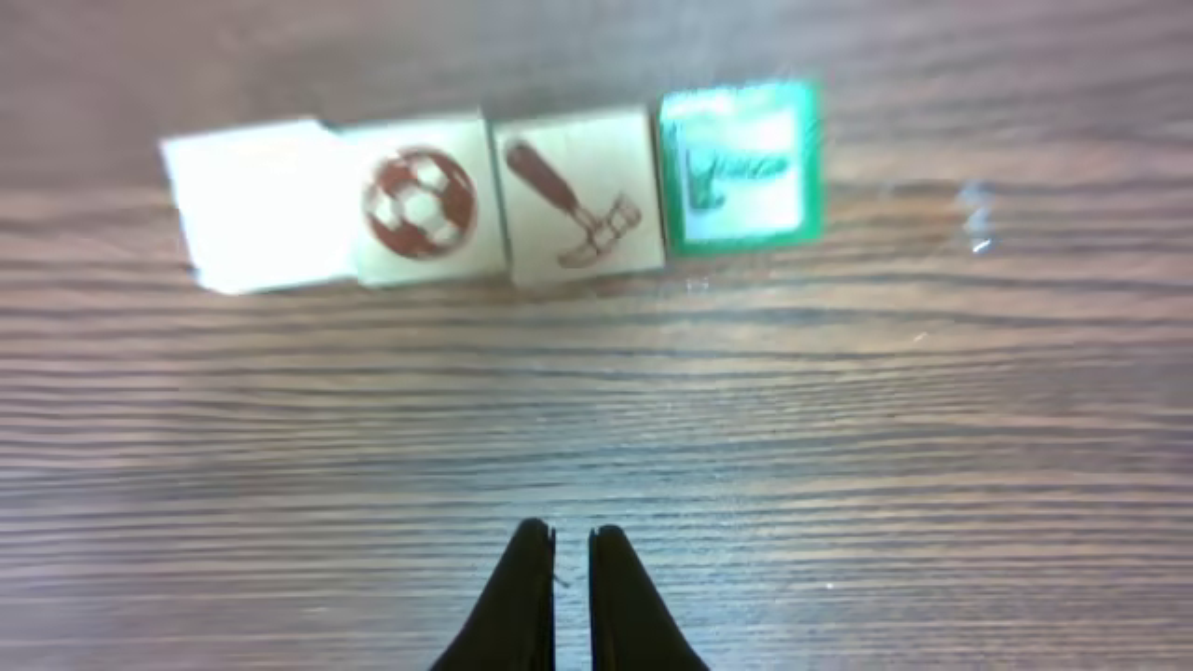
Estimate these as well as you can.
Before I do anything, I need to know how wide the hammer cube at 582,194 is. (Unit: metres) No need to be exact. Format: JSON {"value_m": 0.03}
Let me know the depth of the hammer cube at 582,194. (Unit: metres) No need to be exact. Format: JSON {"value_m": 0.12}
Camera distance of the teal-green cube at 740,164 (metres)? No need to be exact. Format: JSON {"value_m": 0.11}
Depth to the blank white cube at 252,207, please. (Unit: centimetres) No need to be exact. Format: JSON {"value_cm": 12}
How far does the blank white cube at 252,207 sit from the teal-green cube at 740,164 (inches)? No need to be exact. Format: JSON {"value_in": 4}
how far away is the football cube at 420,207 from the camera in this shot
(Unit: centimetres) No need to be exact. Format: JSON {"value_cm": 12}
